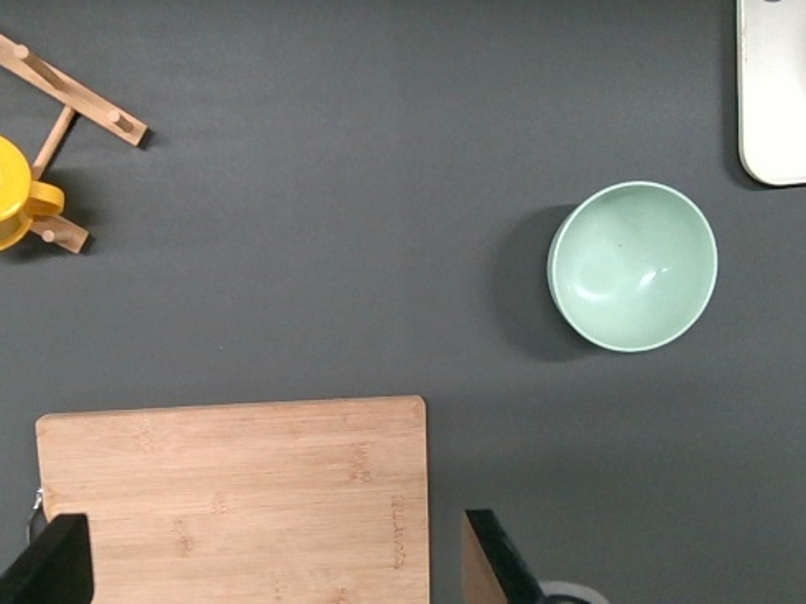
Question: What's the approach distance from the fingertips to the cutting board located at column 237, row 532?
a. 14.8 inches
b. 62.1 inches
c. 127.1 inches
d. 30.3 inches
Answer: a

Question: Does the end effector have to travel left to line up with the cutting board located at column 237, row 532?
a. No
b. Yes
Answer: b

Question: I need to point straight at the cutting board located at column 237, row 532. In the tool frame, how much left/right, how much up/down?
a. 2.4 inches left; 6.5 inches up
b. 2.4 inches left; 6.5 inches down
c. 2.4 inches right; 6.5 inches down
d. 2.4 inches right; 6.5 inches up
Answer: b

